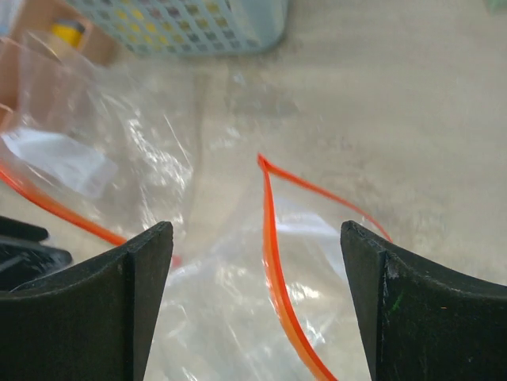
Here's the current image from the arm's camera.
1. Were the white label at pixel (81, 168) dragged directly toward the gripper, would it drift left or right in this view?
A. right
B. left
A. right
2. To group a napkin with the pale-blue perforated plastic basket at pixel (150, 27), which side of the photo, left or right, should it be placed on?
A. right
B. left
B. left
